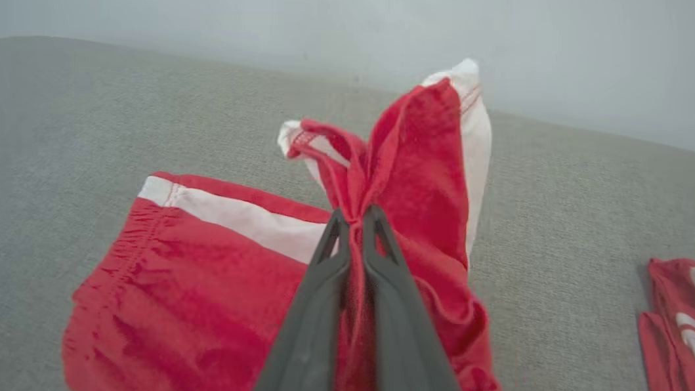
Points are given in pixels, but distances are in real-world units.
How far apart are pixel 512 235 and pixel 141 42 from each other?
654 millimetres

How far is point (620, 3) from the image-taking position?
33.1 cm

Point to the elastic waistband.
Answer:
[119,254]

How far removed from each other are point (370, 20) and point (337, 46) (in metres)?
0.066

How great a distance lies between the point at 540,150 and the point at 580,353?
0.175 meters

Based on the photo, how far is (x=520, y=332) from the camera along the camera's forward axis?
0.182m

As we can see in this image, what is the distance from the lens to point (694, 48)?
0.339 meters

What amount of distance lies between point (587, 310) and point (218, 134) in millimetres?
295

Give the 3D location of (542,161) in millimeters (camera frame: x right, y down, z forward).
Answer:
(172, -30, 273)

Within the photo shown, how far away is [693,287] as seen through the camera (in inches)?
6.76

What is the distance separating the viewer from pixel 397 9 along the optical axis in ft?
1.337

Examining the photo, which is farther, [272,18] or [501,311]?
[272,18]

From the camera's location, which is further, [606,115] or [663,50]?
[606,115]

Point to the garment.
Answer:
(407, 170)

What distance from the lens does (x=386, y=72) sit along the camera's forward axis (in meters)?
0.481

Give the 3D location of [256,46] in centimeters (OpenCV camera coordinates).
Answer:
(-14.5, -23.7, 50.8)

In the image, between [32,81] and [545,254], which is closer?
[545,254]

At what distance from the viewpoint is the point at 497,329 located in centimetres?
18.3

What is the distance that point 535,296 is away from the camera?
0.638ft
